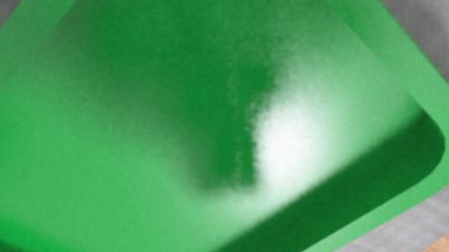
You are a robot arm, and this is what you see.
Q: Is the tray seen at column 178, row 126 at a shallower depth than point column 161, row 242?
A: yes
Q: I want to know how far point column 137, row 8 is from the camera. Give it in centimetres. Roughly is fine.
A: 10
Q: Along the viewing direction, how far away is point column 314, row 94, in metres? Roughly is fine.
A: 0.12
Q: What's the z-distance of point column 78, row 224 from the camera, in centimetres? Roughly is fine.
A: 15
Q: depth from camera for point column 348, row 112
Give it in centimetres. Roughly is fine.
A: 12
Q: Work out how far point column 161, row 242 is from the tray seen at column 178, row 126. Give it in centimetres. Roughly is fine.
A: 5
